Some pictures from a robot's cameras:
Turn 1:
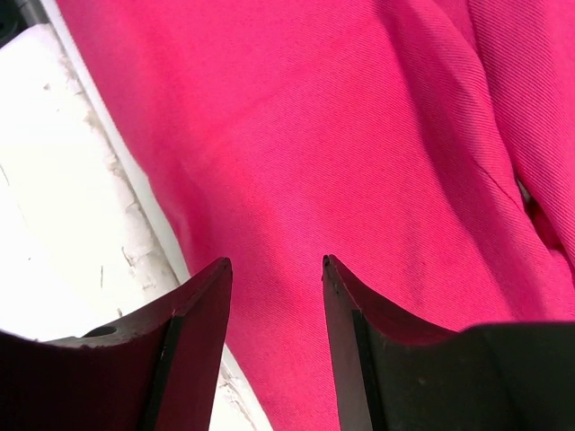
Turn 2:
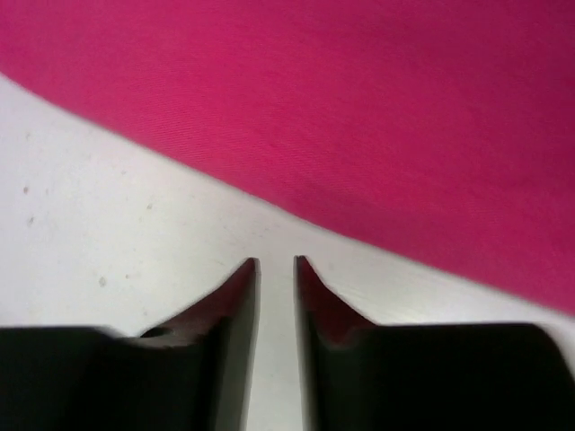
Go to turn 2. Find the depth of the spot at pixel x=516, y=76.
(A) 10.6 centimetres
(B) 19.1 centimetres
B

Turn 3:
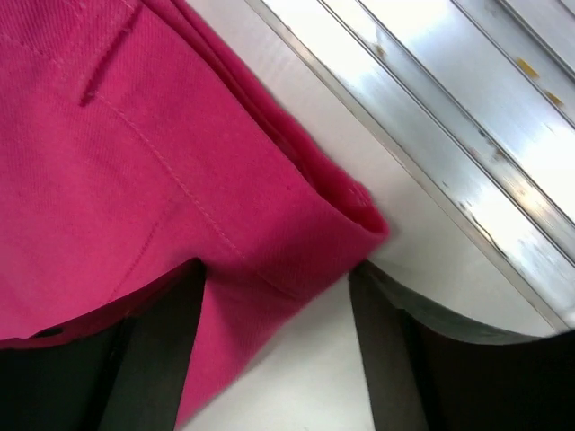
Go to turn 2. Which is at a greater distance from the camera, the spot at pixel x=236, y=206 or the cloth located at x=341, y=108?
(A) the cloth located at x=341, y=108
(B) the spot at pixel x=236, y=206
B

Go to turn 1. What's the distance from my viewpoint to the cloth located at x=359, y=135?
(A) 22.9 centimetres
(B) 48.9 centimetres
A

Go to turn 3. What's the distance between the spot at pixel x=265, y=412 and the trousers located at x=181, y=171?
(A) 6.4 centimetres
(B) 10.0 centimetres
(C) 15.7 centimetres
C

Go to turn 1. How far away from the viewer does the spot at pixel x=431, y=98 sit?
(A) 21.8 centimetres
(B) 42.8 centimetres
A

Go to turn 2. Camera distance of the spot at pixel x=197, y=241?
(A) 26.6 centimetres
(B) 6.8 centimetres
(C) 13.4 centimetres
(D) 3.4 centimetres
A

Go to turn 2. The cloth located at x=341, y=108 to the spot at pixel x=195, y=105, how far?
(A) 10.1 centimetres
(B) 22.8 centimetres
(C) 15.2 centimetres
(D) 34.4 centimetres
A

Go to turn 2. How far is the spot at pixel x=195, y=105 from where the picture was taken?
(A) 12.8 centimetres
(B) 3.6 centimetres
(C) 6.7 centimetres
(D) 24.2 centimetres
D

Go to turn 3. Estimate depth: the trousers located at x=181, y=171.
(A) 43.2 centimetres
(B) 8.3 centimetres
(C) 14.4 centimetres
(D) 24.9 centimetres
C

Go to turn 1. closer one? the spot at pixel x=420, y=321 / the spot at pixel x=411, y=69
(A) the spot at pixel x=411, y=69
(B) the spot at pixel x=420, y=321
B

